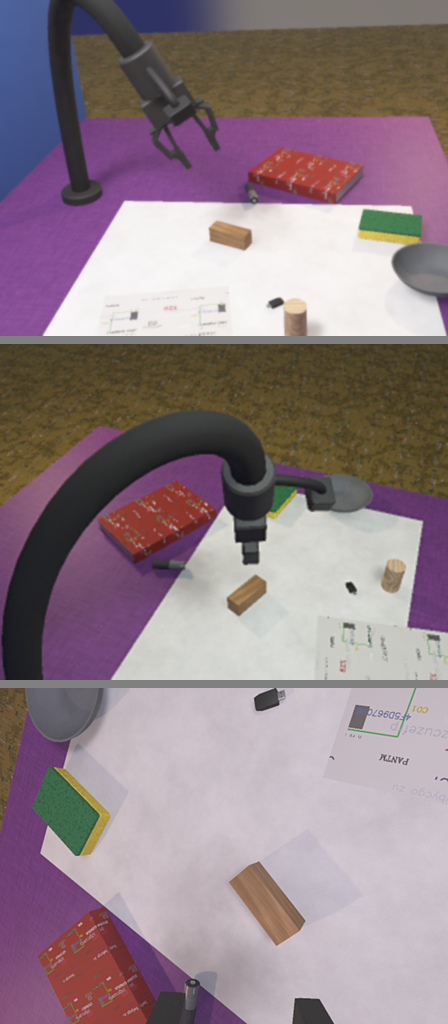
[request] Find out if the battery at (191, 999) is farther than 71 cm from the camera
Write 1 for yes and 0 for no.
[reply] 0
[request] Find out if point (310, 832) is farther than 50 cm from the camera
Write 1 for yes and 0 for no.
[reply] 0
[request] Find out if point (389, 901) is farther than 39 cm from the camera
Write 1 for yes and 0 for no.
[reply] 0
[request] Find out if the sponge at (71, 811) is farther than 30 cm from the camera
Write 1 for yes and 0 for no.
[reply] 1
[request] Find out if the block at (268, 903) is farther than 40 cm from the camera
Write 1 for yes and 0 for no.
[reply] 0
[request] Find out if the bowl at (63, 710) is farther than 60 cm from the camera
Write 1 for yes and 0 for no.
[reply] 0
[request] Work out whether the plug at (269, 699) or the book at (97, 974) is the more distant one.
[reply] the book
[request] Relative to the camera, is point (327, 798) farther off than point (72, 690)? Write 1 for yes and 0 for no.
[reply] 0
